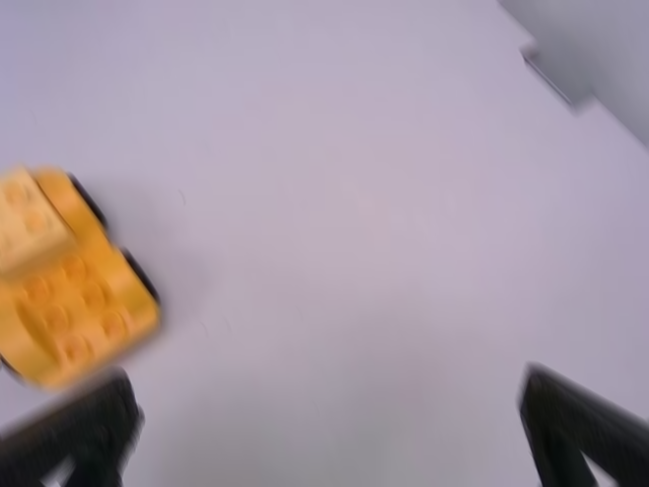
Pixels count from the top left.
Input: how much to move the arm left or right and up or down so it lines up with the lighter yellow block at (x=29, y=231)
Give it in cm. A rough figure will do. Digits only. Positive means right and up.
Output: -12, 1
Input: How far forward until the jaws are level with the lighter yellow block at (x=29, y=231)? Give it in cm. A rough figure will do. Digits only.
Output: 7
